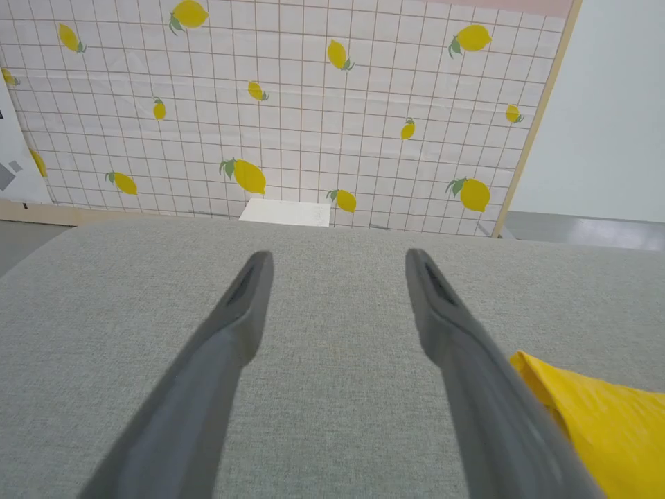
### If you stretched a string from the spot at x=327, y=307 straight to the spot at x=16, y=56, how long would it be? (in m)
0.967 m

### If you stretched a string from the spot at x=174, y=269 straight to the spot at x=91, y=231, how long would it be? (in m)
0.153 m

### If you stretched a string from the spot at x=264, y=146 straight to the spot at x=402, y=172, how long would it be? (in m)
0.349 m

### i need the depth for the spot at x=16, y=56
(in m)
0.704 m

